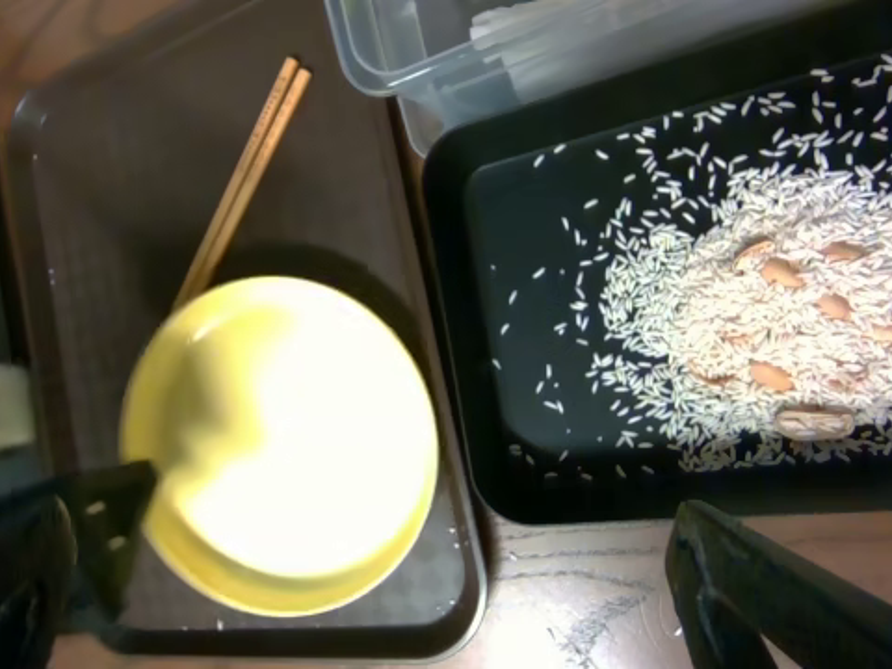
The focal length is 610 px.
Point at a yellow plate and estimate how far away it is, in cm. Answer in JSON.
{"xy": [279, 419], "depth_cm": 36.4}
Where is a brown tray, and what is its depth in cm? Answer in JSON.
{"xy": [131, 132], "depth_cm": 41.7}
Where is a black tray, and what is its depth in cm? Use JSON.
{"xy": [493, 214], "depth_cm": 31.6}
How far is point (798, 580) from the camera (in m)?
0.068
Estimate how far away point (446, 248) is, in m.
0.315
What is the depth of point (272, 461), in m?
0.366
